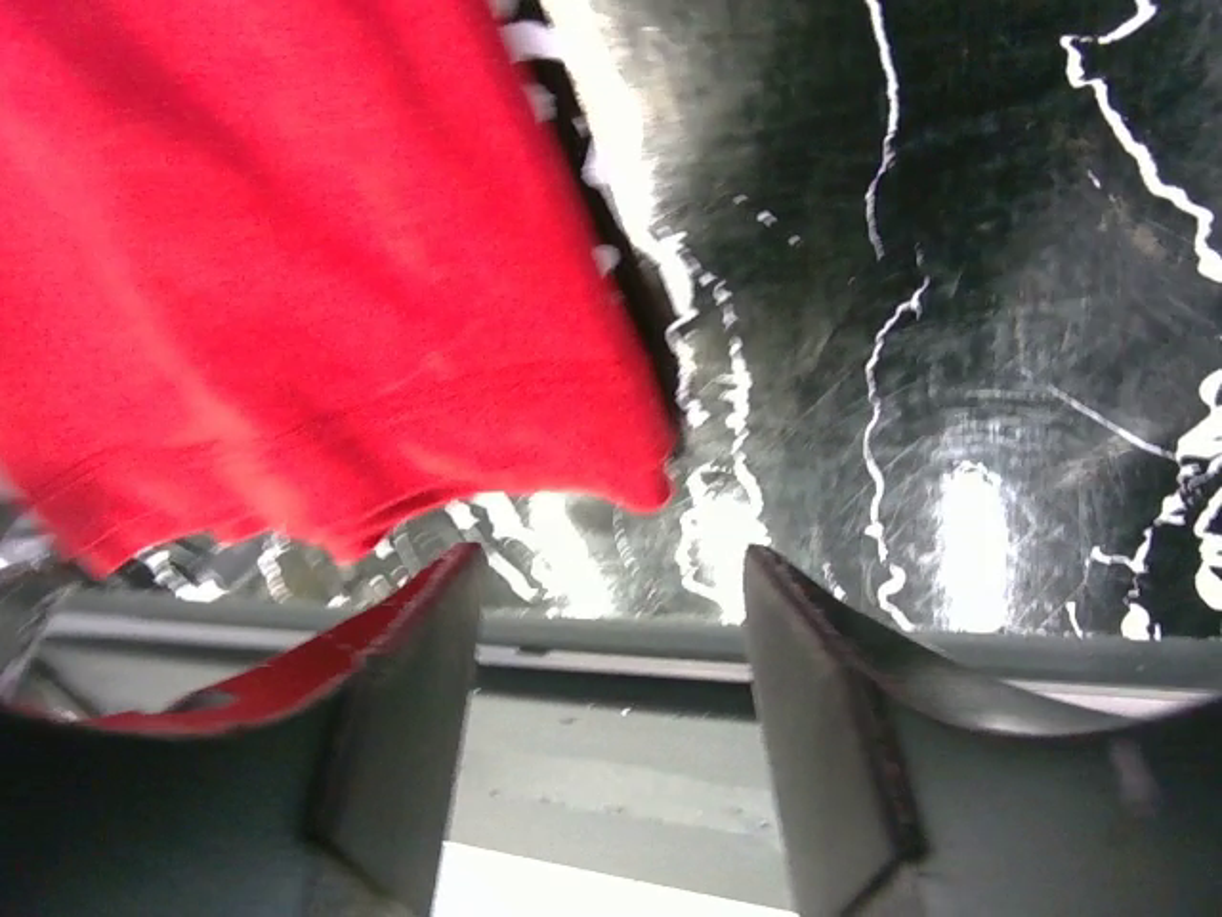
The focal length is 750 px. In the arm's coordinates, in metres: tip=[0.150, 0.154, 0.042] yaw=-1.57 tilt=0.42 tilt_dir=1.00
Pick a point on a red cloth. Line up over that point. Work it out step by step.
Red cloth: at (308, 306)
Where the gripper would land: (641, 504)
Offset right in the image ~ -0.069 m
Offset up in the image ~ 0.040 m
Image right, in the arm's axes = (cos(yaw), sin(yaw)) = (cos(-1.57), sin(-1.57)) = (0.001, -1.000)
Image up, in the arm's axes = (-sin(yaw), cos(yaw)) = (1.000, 0.001)
Move = offset right * image right + offset up * image up = -0.069 * (0.001, -1.000) + 0.040 * (1.000, 0.001) = (0.040, 0.069) m
New position = tip + move = (0.150, 0.154) + (0.040, 0.069) = (0.190, 0.223) m
Distance to move = sqrt(0.040**2 + 0.069**2) = 0.080 m
Lined up to begin with (within 0.02 m)? 0.080 >= 0.02, so no
